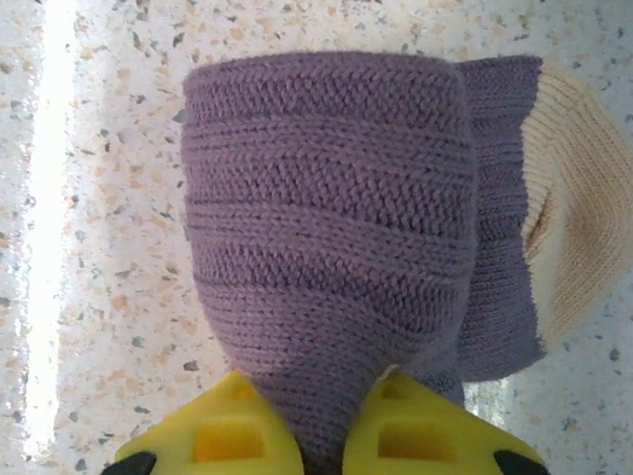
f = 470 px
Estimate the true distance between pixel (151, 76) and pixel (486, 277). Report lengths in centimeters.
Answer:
9.1
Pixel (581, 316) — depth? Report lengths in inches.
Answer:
4.9
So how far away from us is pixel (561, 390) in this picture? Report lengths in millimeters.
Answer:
136
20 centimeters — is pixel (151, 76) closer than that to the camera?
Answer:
Yes.
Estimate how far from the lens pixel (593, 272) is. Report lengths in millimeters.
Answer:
123
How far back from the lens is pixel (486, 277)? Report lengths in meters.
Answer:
0.103
